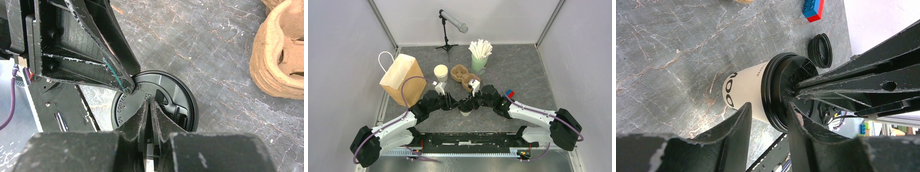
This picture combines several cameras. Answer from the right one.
The loose black lid seen at (821, 50), left or right of the fingertips, and how much (centimetres)?
Answer:
right by 14.3
What lateral offset do the fingertips have to make up to be aligned with the white paper cup seen at (747, 89) (centimetres)?
Answer:
left by 2.3
Compute the depth of the white paper cup seen at (747, 89) in camera coordinates. Report lengths in centimetres.
Answer:
16.9
Would the gripper still be short of the loose black lid seen at (821, 50) after advancing 20 centimetres in the direction it points? Yes or no?
Answer:
yes
